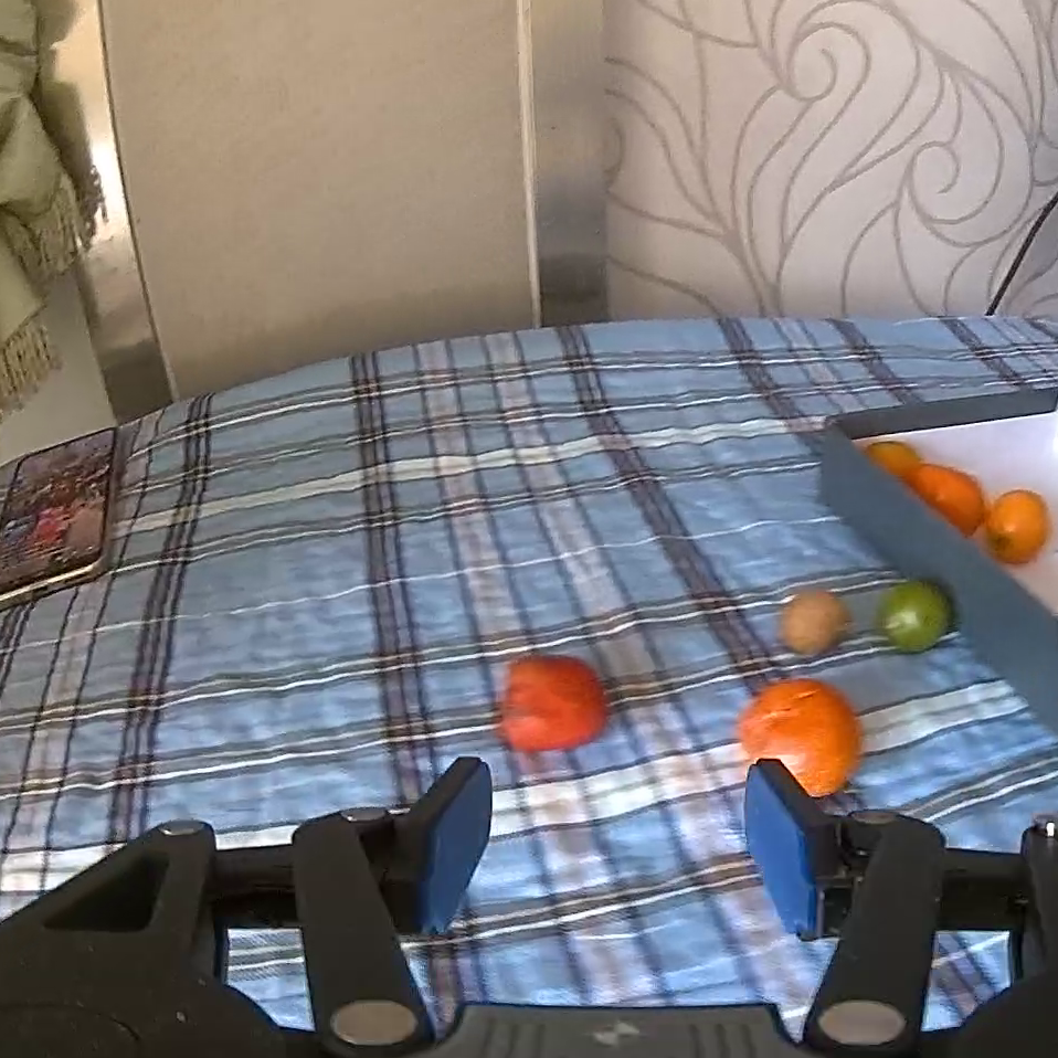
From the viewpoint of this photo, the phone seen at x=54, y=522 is 37 cm away.
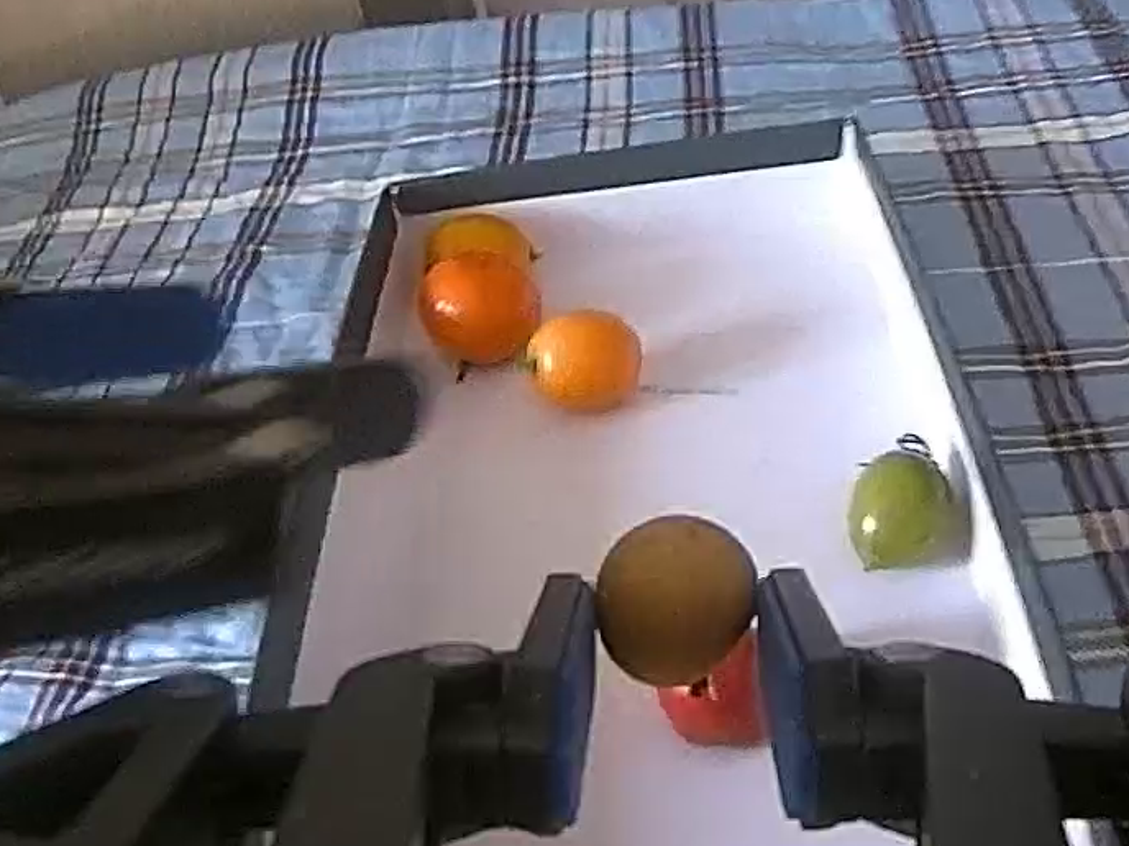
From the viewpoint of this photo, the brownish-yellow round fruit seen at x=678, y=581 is 13 cm away.
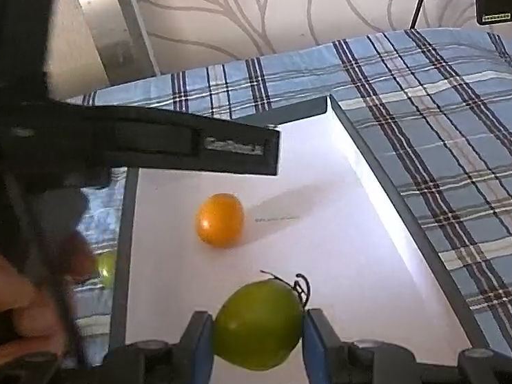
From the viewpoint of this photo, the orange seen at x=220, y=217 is 35 cm away.
